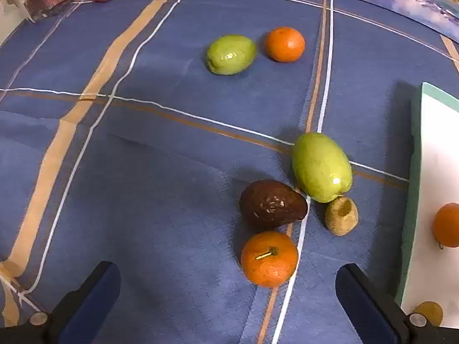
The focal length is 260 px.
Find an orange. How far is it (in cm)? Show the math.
Location: (269, 256)
Endpoints: (240, 259), (298, 259)
Apparent size = 298 - 240 = 58 px
Actual size ≈ 3.5 cm
Distance = focal length * actual size / apparent size = 260 * 3.5 / 58 = 15.7 cm
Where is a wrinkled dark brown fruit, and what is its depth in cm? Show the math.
Location: (269, 205)
Endpoints: (241, 212), (299, 193)
Apparent size = sqrt((299 - 241)^2 + (212 - 193)^2) = 61 px
Actual size ≈ 4.0 cm
Distance = focal length * actual size / apparent size = 260 * 4.0 / 61 = 17.0 cm
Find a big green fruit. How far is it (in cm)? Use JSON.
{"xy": [321, 165], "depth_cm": 15.8}
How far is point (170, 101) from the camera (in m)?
0.223
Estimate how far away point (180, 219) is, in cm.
18.5
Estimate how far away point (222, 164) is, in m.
0.198
